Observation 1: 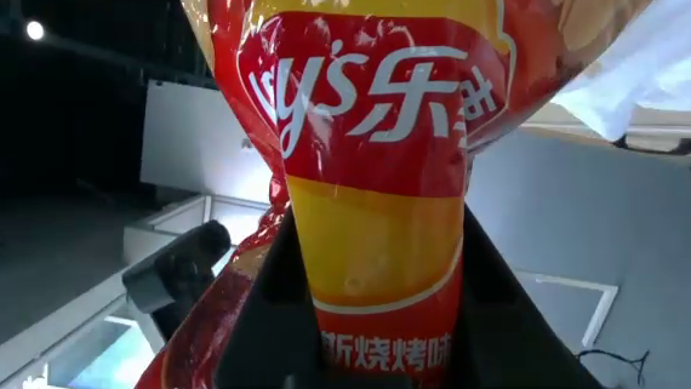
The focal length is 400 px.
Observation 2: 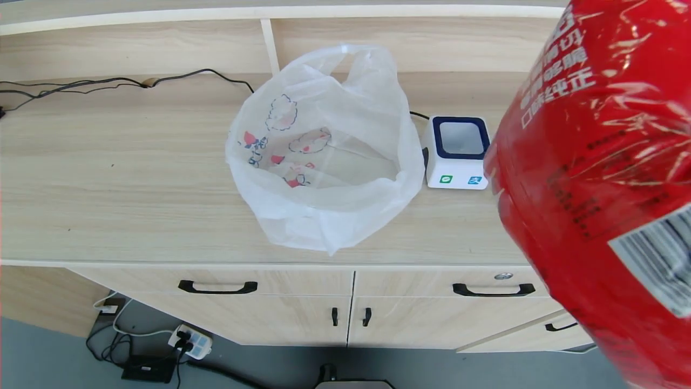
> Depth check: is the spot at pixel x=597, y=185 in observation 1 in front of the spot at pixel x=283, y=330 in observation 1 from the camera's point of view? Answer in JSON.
{"answer": false}
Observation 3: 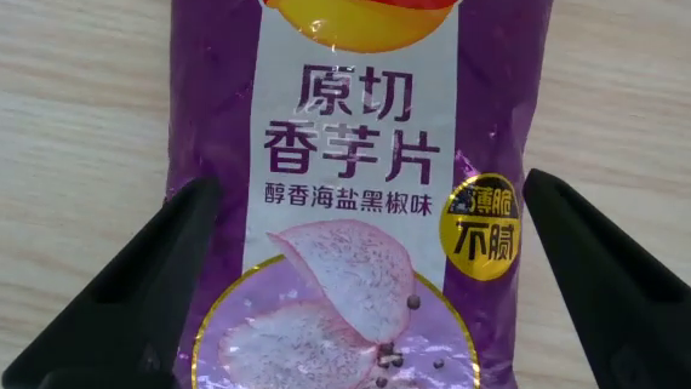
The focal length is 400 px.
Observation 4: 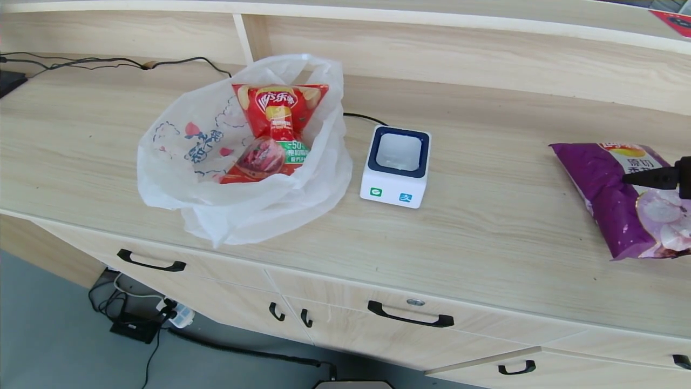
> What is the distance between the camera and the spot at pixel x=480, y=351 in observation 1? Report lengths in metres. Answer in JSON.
{"answer_m": 0.07}
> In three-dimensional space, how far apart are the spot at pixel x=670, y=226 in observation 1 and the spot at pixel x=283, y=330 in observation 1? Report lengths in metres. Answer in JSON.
{"answer_m": 1.77}
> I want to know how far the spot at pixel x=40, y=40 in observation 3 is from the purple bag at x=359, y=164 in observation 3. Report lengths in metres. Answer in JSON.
{"answer_m": 0.17}
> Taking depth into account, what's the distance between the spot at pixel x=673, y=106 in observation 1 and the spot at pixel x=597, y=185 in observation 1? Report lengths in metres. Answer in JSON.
{"answer_m": 1.84}
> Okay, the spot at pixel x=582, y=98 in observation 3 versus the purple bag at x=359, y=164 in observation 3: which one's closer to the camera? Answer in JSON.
{"answer": "purple bag at x=359, y=164 in observation 3"}
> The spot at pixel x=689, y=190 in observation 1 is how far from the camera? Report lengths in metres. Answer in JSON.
{"answer_m": 1.34}
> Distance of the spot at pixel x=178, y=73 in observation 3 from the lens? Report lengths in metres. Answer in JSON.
{"answer_m": 0.14}
